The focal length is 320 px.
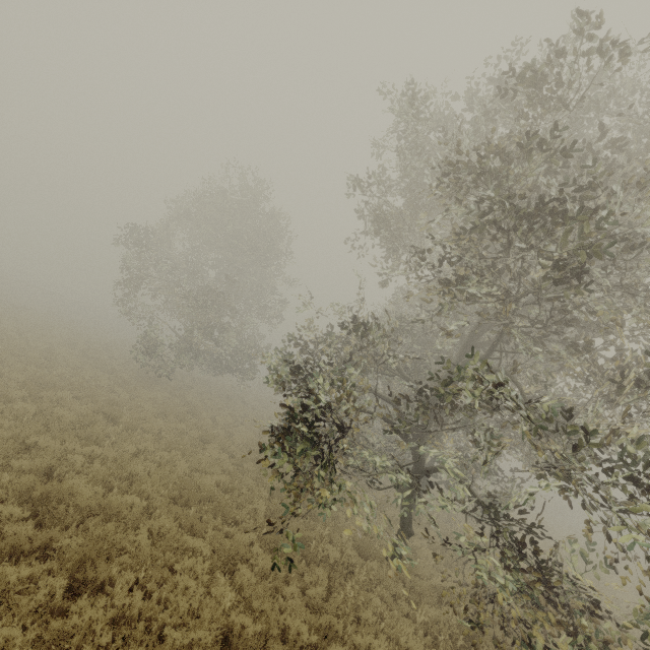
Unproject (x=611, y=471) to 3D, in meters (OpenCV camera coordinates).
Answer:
(4.49, 2.29, 5.08)

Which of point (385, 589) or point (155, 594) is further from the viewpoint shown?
point (385, 589)

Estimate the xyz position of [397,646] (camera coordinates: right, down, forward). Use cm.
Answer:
(138, 610, 616)

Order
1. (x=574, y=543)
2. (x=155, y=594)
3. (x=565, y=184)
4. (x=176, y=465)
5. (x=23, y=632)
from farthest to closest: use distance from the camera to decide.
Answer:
(x=176, y=465) → (x=574, y=543) → (x=155, y=594) → (x=565, y=184) → (x=23, y=632)

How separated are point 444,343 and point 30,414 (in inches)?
533

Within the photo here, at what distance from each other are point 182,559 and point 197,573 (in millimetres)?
971

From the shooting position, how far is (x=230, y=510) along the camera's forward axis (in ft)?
30.0

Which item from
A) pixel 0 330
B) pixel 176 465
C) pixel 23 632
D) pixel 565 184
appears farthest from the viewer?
pixel 0 330

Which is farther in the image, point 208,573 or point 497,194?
point 208,573

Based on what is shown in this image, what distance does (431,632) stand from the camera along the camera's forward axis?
7637 millimetres

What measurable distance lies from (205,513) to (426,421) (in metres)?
6.47

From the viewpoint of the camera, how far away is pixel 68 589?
17.7ft

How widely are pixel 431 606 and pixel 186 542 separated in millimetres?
6758

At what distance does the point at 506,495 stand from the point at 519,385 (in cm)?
235

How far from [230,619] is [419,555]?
8.40 meters

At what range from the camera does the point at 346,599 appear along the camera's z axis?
7016 mm

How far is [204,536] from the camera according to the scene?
7695mm

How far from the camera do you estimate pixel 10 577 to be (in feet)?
15.2

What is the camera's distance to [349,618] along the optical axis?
6.54 meters

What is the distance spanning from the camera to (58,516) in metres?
6.39

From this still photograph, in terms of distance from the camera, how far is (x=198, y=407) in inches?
756

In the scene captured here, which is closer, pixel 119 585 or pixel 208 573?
pixel 119 585
